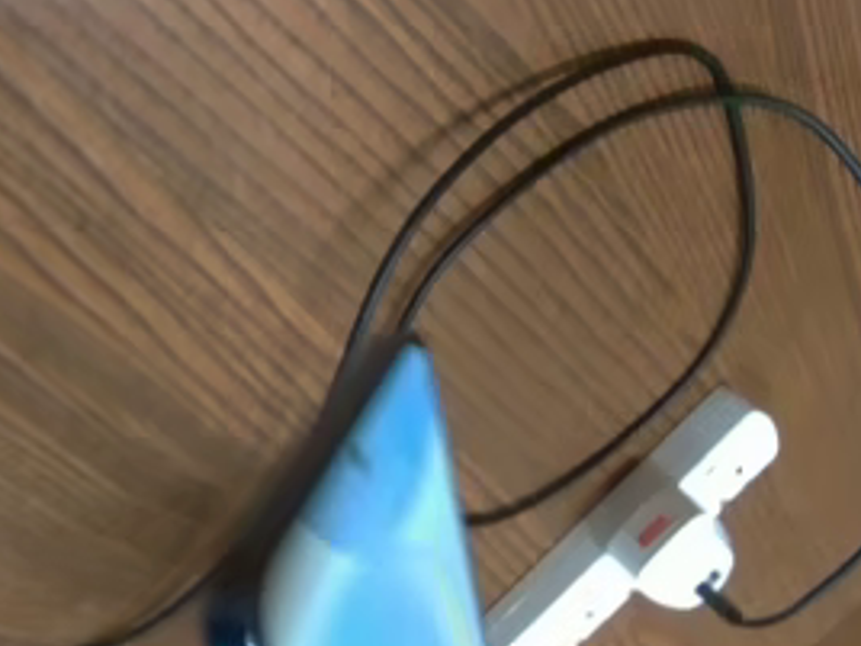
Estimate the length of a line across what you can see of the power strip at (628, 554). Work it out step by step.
Physical size ≈ 6.6 cm
Edge pixels: (588, 513), (682, 610)
Size in pixels = √((682 - 588)² + (610 - 513)²) = 135 px
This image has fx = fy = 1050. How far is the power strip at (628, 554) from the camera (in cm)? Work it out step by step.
Distance from the camera = focal length · physical size / size in pixels = 1050 · 6.6 / 135 = 51.3 cm
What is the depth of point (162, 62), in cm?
29.2
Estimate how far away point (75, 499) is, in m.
0.370
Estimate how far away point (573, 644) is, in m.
0.573
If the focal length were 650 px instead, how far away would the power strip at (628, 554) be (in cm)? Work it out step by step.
Distance from the camera = focal length · physical size / size in pixels = 650 · 6.6 / 135 = 31.8 cm
